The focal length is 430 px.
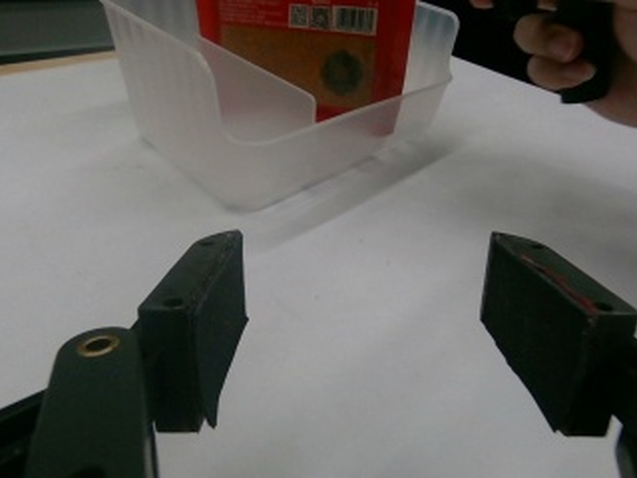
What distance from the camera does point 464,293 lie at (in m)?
0.239

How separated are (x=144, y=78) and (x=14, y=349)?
16.4 centimetres

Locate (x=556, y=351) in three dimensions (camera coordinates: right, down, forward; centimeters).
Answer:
(4.2, 2.0, 7.5)

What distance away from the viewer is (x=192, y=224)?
0.253 m

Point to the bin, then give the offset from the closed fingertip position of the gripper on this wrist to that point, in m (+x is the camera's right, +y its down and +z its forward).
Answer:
[200,128], offset (-0.076, -0.068, 0.124)

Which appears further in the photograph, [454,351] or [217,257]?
[454,351]

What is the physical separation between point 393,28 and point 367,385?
22.2 centimetres

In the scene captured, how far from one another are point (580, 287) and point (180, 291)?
2.70 inches

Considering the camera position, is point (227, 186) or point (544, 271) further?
point (227, 186)

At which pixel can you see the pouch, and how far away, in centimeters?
[309,38], 30.0 centimeters

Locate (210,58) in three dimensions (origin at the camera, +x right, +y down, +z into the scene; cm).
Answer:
(-7.7, -12.8, 30.7)

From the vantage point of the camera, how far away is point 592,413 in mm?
72

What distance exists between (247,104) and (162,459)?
0.726 ft

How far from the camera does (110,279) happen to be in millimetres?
214

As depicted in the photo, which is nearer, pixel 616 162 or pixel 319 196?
pixel 319 196

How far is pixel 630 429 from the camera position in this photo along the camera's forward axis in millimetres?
66

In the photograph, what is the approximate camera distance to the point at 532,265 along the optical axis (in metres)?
0.083

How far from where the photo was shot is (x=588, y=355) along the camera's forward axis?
0.225 ft

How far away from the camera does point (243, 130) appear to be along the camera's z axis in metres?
0.313
